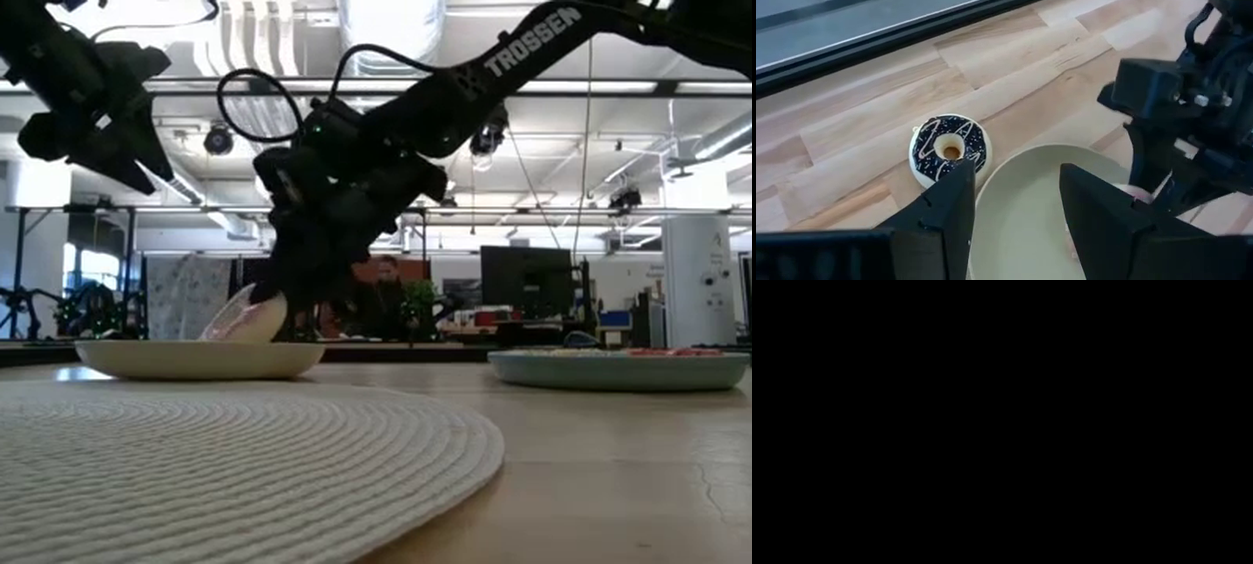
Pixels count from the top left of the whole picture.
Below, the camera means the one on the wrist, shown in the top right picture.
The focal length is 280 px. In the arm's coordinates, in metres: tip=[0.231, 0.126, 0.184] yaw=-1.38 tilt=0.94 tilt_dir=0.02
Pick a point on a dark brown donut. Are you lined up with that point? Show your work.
Dark brown donut: at (948, 147)
Where the gripper would land, going straight down: (963, 249)
Offset right in the picture ≈ -0.024 m
Offset up in the picture ≈ 0.088 m
Picture right, in the arm's axes = (cos(yaw), sin(yaw)) = (cos(-1.38), sin(-1.38)) = (0.190, -0.982)
Picture up, in the arm's axes = (-sin(yaw), cos(yaw)) = (0.982, 0.190)
Move = offset right × picture right + offset up × picture up = -0.024 × (0.190, -0.982) + 0.088 × (0.982, 0.190) = (0.082, 0.040) m
Goal = tip + move = (0.231, 0.126) + (0.082, 0.040) = (0.313, 0.166) m
Distance to move = √(0.082² + 0.040²) = 0.091 m
Lined up (within 0.02 m)? 0.091 ≥ 0.02, so no
